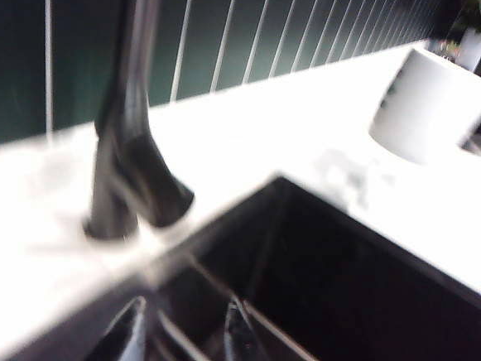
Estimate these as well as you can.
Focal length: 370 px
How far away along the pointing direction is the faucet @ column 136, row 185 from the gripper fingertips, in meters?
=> 0.164 meters
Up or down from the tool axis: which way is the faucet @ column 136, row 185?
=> Down
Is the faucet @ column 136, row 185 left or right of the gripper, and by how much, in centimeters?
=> Left 5.5 centimeters
